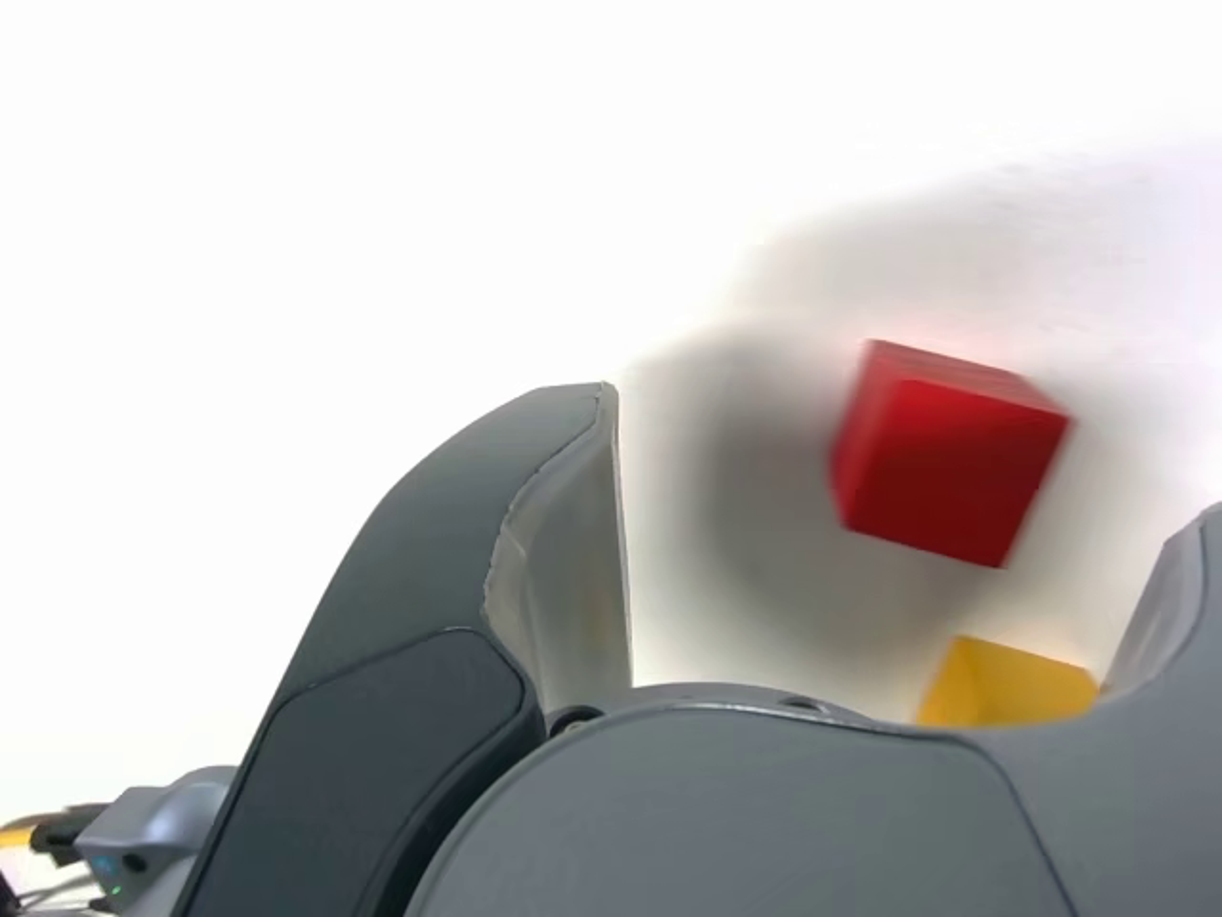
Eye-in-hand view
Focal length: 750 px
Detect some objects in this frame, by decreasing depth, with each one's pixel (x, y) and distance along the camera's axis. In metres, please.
1. yellow cube: [980, 682]; 0.210 m
2. red cube: [938, 453]; 0.168 m

